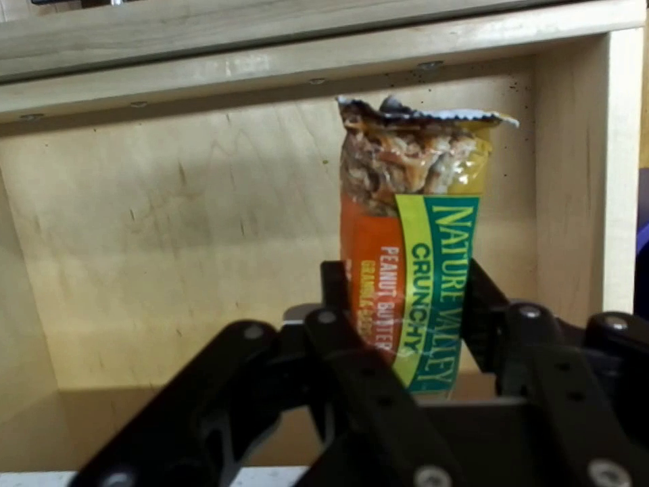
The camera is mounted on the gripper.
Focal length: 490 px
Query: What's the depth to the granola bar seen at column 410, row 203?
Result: That's 13.4 cm.
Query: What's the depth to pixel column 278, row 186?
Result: That's 31.0 cm.
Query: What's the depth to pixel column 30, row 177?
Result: That's 32.4 cm.
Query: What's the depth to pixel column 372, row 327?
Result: That's 14.8 cm.
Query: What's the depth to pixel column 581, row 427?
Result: That's 8.0 cm.
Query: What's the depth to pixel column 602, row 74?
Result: That's 20.0 cm.
